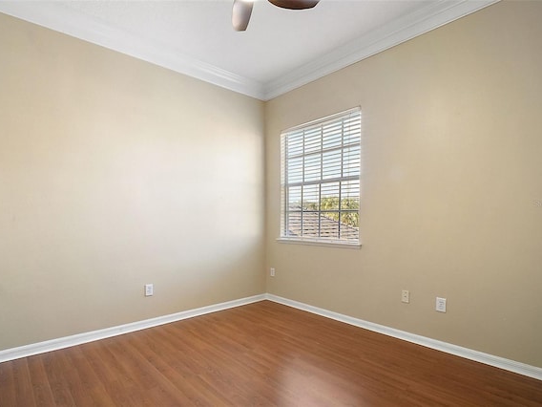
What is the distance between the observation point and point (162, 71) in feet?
10.5

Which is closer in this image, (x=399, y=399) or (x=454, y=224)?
(x=399, y=399)

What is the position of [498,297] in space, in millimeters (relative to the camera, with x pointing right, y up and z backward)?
(1648, -682, -2262)

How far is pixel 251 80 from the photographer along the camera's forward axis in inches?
155

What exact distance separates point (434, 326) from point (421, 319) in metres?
0.11

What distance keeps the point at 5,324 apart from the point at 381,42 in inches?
157

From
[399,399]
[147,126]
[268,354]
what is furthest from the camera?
[147,126]

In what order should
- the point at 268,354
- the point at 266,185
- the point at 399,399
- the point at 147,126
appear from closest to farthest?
1. the point at 399,399
2. the point at 268,354
3. the point at 147,126
4. the point at 266,185

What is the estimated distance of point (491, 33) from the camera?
230 cm

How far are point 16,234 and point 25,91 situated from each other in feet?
3.77

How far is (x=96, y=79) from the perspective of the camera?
2.77 metres

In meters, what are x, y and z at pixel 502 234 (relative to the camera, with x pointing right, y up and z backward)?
(1.67, -0.22, -2.25)

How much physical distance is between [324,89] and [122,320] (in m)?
3.20

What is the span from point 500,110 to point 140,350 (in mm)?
3342

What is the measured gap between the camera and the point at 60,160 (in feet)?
8.39

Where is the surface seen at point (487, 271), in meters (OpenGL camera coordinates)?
(1.61, -0.51, -2.32)

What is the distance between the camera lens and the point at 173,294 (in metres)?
3.25

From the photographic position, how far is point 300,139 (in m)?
3.82

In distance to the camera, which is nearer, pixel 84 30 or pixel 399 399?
pixel 399 399

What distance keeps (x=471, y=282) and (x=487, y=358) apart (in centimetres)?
55

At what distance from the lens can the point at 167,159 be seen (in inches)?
128

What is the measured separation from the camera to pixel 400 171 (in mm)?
2813

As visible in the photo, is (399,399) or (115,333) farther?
(115,333)
